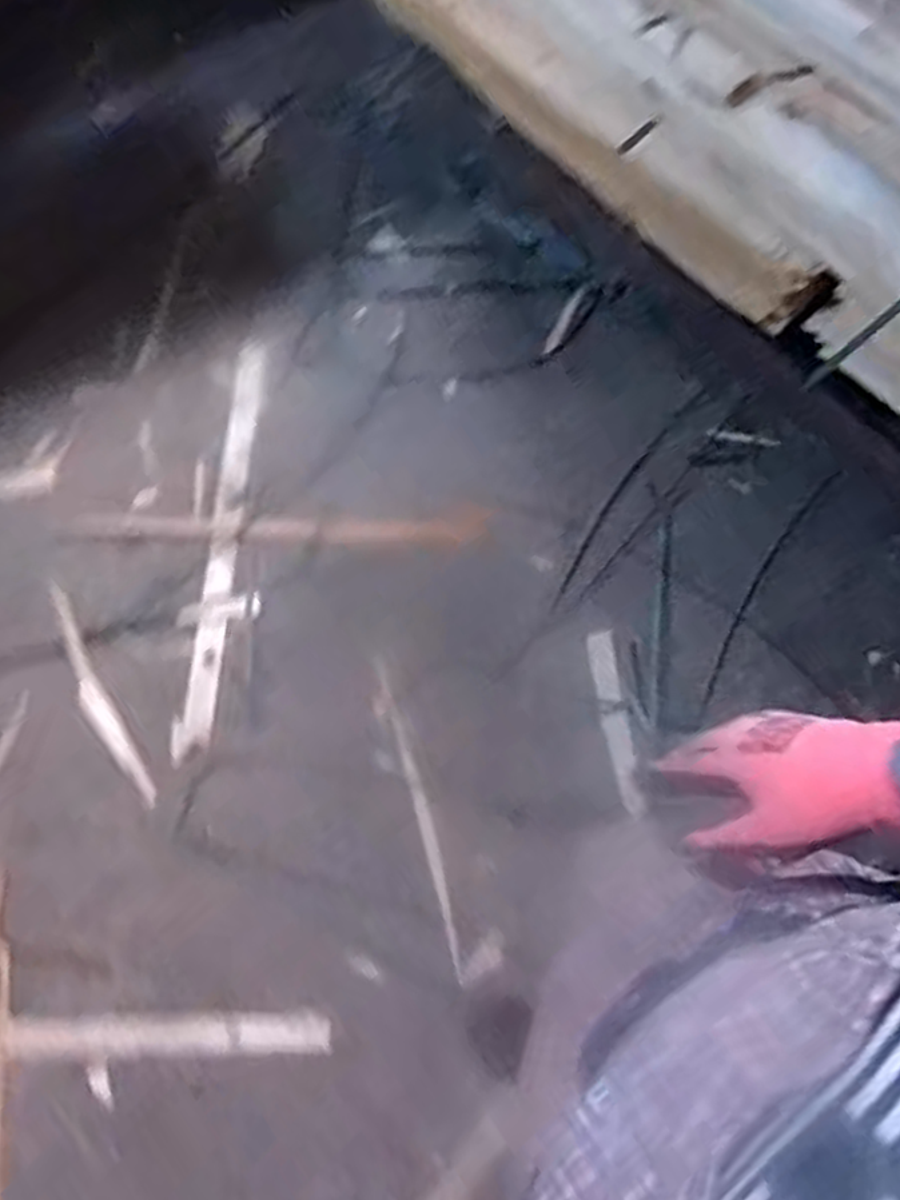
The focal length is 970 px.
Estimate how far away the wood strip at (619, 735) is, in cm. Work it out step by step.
Endpoints: (598, 631), (634, 817)
Real size ≈ 25.8 cm
Apparent size = sqrt((634 - 598)^2 + (817 - 631)^2) = 189 px
Depth = focal length * real size / apparent size = 970 * 25.8 / 189 = 132.4 cm
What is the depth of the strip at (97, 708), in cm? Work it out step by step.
Endpoints: (49, 584), (152, 809)
Real size ≈ 33.8 cm
Apparent size = sqrt((152 - 49)^2 + (809 - 584)^2) = 247 px
Depth = focal length * real size / apparent size = 970 * 33.8 / 247 = 132.7 cm
